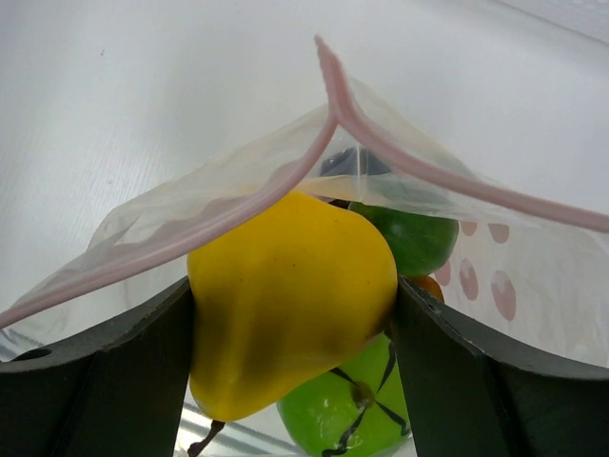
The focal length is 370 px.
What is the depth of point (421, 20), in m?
0.329
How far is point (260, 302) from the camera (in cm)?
11.5
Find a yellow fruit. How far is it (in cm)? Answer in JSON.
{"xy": [290, 295], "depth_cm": 11.5}
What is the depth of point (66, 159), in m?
0.339
